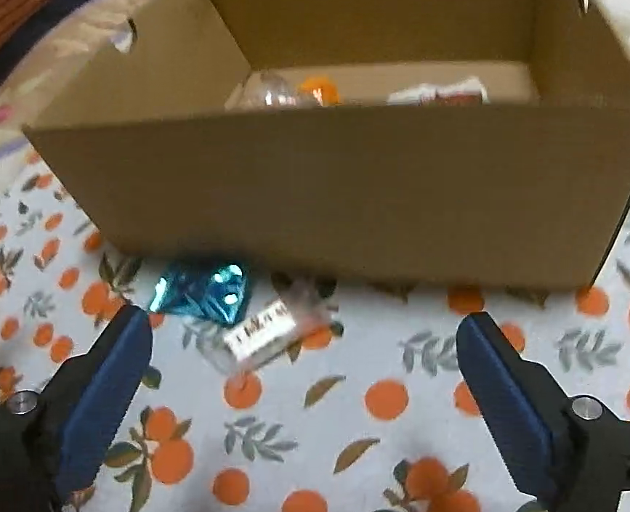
- closer to camera (pixel 302,291 vs pixel 289,428): Pixel 289,428
- closer to camera (pixel 58,402 vs pixel 229,463): Pixel 58,402
- closer to camera (pixel 285,427 vs pixel 383,30): Pixel 285,427
- pixel 580,4 z-depth: 19 cm
- pixel 580,4 ↔ pixel 289,428 distance: 27 cm
- distance pixel 58,402 to pixel 383,30: 37 cm
- direct distance pixel 285,427–pixel 229,463: 3 cm
